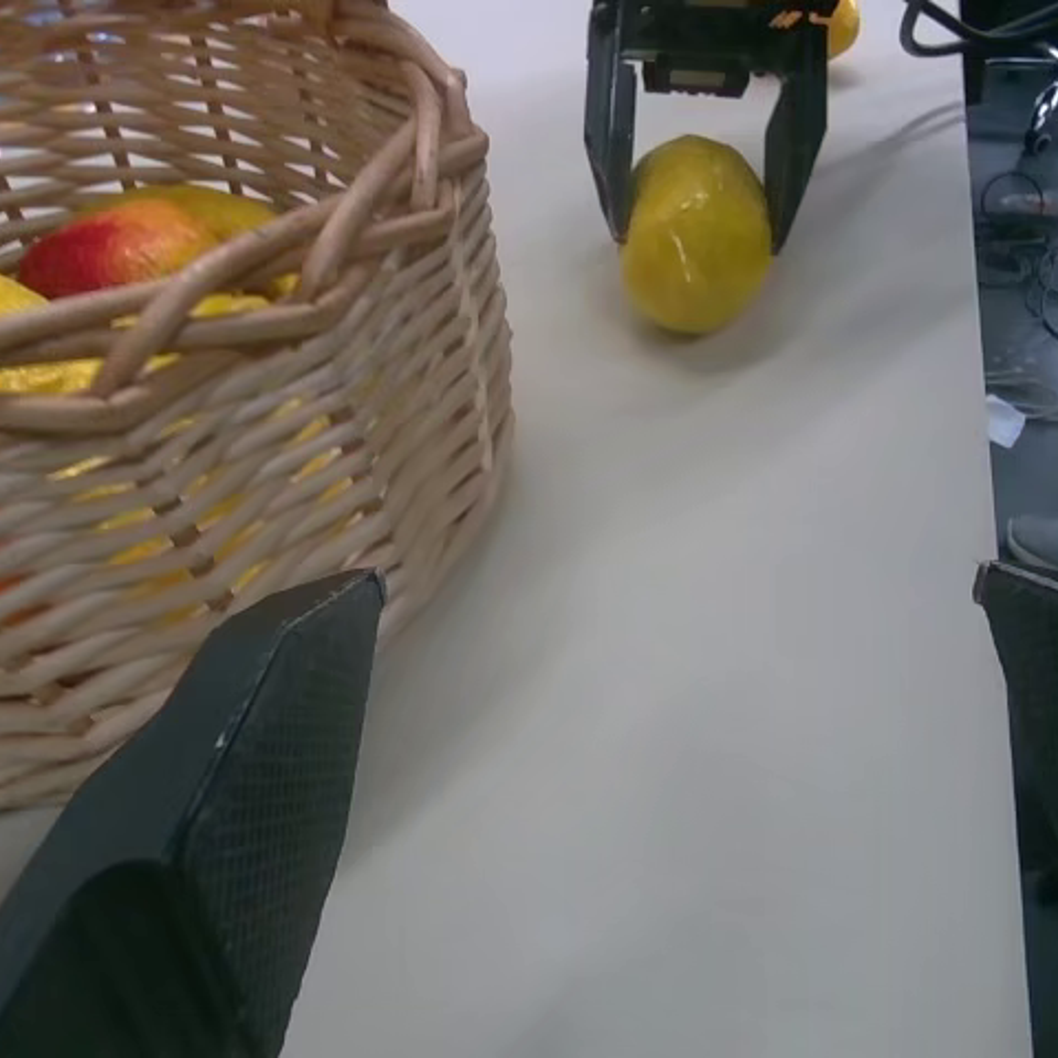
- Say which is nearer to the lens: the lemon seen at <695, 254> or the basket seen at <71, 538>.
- The basket, by the look of it.
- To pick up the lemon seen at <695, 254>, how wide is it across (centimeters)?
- Roughly 4.6 centimeters.
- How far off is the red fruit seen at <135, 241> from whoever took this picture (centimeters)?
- I'd say 22.6 centimeters.
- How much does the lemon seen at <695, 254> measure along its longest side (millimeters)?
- Probably 66 millimeters.
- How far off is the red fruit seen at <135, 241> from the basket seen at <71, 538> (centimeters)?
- Close to 13.1 centimeters.
